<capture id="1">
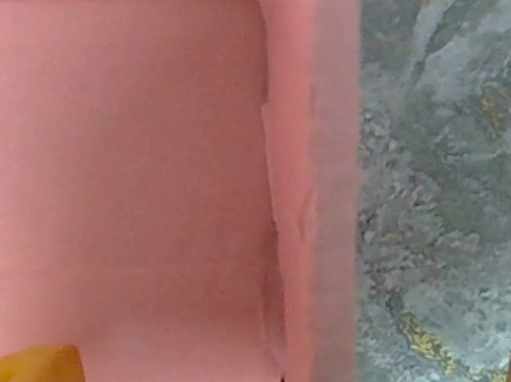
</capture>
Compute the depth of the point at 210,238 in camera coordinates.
About 108 millimetres.

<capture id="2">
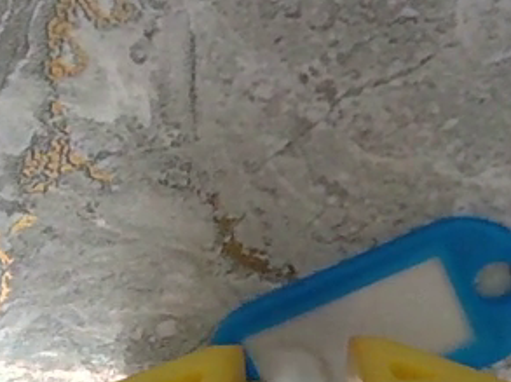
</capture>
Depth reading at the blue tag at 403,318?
About 97 millimetres.

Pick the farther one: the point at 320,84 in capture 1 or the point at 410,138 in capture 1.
The point at 410,138 in capture 1.

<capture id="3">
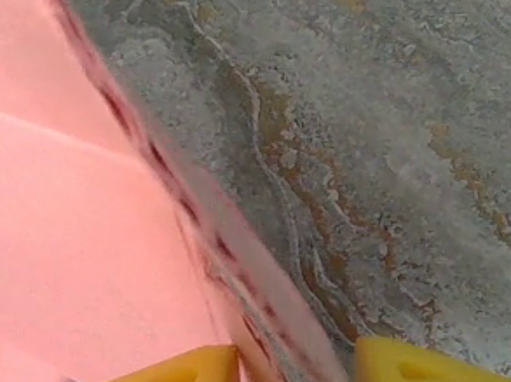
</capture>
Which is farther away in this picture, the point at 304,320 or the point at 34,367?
The point at 34,367.

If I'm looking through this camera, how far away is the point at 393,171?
About 186 millimetres.

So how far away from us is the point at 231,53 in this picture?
About 209 millimetres.

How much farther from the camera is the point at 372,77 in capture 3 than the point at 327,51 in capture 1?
127 millimetres.

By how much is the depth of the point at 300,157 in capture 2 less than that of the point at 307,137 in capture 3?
106 millimetres.

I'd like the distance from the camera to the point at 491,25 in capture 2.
About 83 millimetres.

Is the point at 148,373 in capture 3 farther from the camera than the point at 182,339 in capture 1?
No.

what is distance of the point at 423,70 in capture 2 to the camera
About 85 millimetres.

